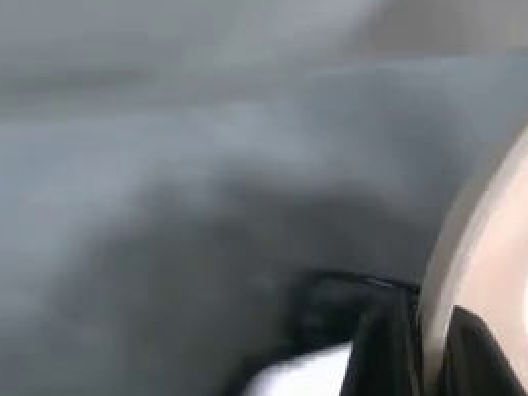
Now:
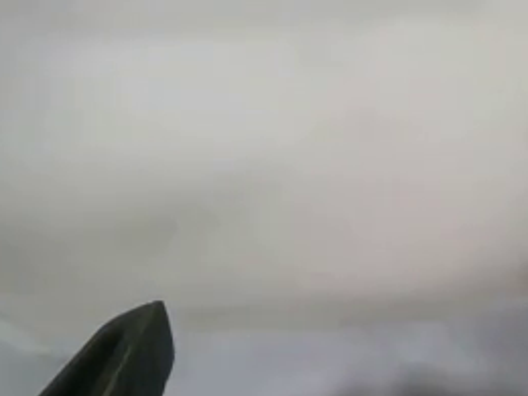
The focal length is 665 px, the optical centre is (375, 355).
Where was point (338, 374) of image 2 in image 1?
[139, 170]
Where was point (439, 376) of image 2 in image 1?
[266, 163]
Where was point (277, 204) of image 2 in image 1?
out of view
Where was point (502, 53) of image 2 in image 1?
out of view
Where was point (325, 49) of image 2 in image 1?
out of view
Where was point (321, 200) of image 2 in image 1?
out of view
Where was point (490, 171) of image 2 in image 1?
out of view
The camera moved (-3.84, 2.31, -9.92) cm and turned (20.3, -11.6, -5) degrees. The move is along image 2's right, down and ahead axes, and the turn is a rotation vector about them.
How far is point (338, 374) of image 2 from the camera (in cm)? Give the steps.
In image 1: (139, 170)
Lens distortion: small
Corrected for the turn = (139, 170) rotated by (-20.3, 11.6, 5) degrees = (294, 401)
Disparity in x = 294 - 338 = -44 px
Pixels from centre = 294 - 375 = -81 px
Depth = (focal length * move right - pixels from centre * move ahead) / disparity = (665 * (-3.84) - (-81) * (-9.92)) / (-44) = (-2553.6 - 803.52) / (-44) = -3357.12 / (-44) = 76.3 cm
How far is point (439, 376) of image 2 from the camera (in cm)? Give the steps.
In image 1: (266, 163)
Lens distortion: small
Corrected for the turn = (266, 163) rotated by (-20.3, 11.6, 5) degrees = (411, 402)
Disparity in x = 411 - 439 = -28 px
Pixels from centre = 411 - 375 = 36 px
Depth = (focal length * move right - pixels from centre * move ahead) / disparity = (665 * (-3.84) - 36 * (-9.92)) / (-28) = (-2553.6 - (-357.12)) / (-28) = -2196.48 / (-28) = 78.4 cm
